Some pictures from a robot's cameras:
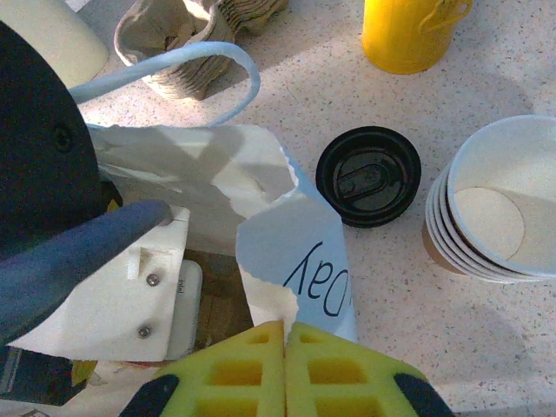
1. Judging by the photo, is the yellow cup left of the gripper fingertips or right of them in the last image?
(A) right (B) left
A
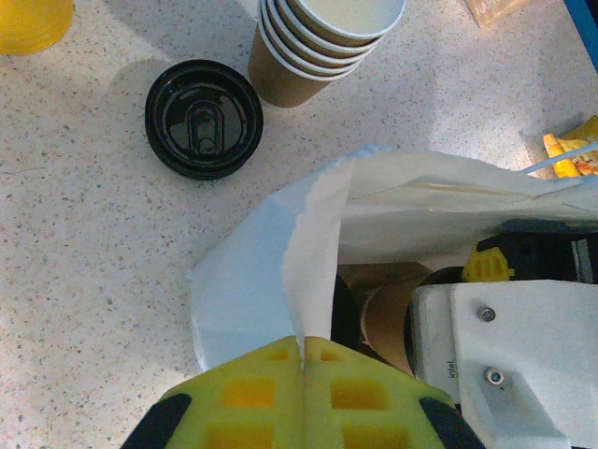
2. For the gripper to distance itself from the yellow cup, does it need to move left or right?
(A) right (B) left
A
